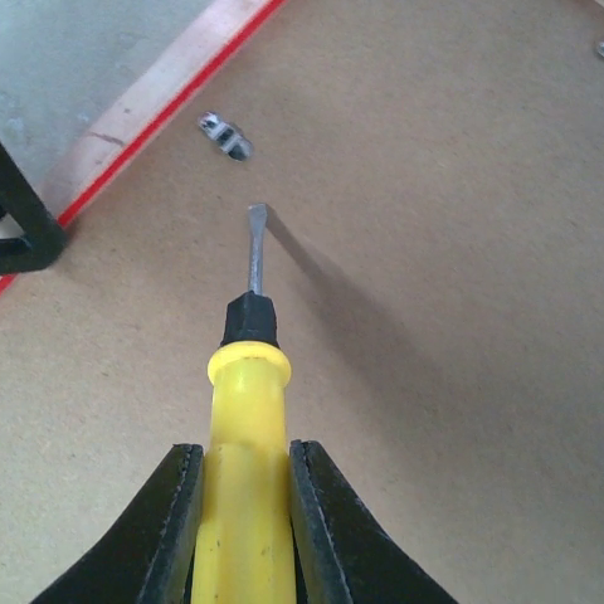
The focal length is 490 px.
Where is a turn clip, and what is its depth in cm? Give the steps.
Pixel: (224, 136)
Endpoints: (204, 114), (248, 158)
Apparent size = √((248 − 204)² + (158 − 114)²) = 62 px
Actual size ≈ 2.2 cm
Depth = focal length × actual size / apparent size = 490 × 2.2 / 62 = 17.4 cm
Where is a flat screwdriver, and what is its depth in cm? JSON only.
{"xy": [244, 366], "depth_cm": 10.7}
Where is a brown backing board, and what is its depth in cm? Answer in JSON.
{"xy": [443, 315], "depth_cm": 15.5}
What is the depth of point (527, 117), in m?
0.158
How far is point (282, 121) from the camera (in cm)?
16.8
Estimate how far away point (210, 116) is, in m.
0.171
